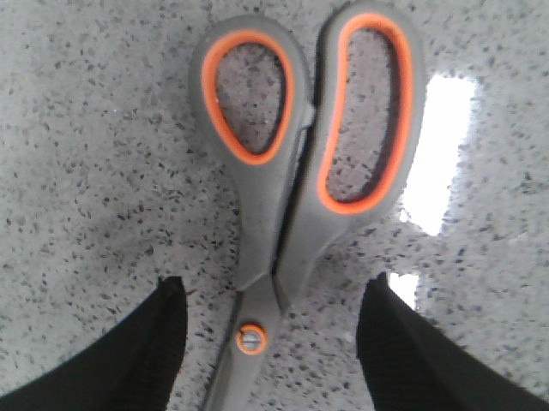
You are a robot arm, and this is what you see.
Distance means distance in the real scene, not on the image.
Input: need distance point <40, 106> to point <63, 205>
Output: 38 mm
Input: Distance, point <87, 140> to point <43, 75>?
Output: 28 mm
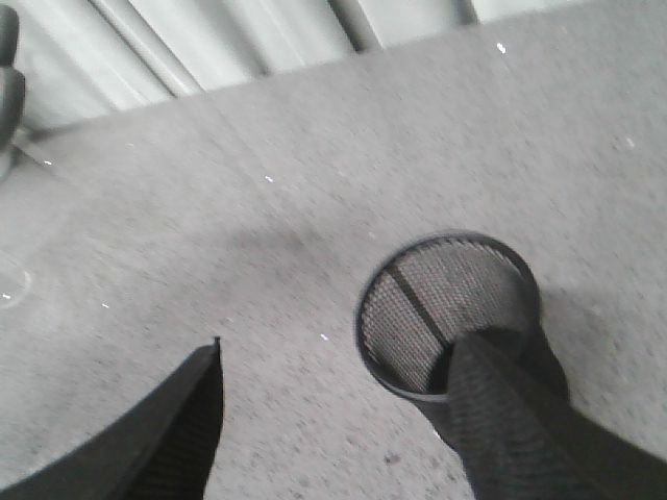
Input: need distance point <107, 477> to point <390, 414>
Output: 278 mm
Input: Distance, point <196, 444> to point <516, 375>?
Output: 58 mm
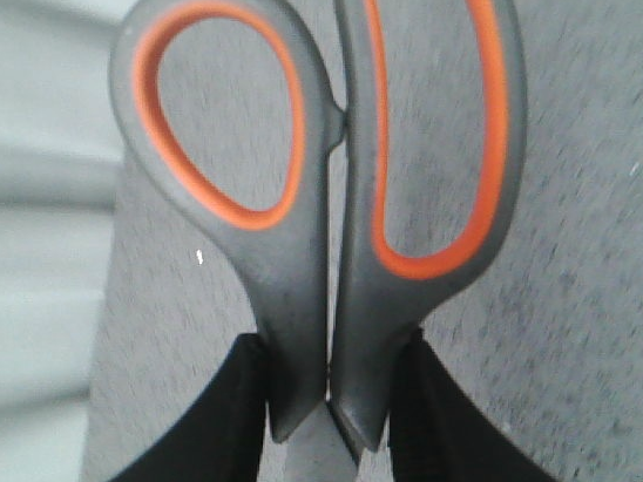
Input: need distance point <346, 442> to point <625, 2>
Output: 295 mm
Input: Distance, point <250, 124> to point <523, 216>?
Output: 211 mm
